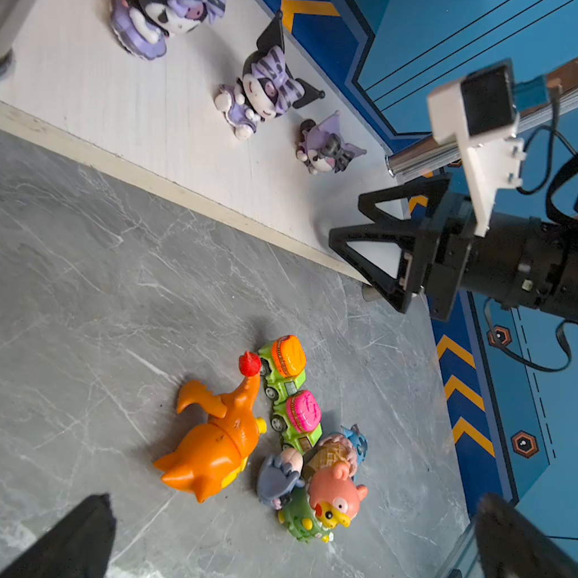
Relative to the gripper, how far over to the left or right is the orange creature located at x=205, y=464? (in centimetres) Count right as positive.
-5.0
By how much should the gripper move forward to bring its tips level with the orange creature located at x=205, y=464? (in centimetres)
9.4
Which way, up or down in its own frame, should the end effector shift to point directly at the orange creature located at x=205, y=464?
down
